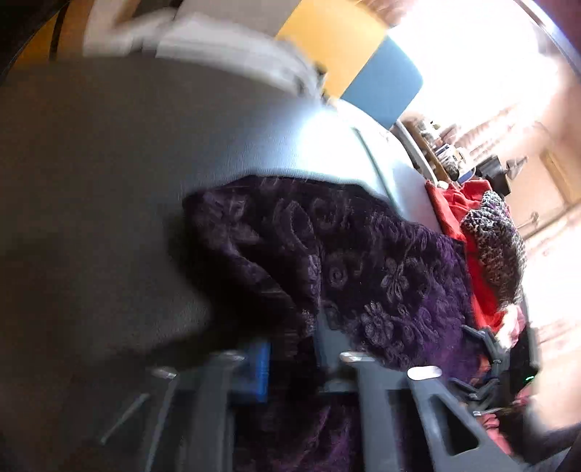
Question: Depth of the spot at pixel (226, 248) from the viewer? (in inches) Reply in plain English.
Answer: It's about 4.4 inches away.

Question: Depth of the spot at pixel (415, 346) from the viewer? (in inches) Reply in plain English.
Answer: It's about 6.8 inches away.

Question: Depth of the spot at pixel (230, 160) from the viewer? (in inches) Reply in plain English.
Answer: It's about 6.5 inches away.

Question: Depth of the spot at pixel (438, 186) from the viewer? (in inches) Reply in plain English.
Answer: It's about 24.3 inches away.

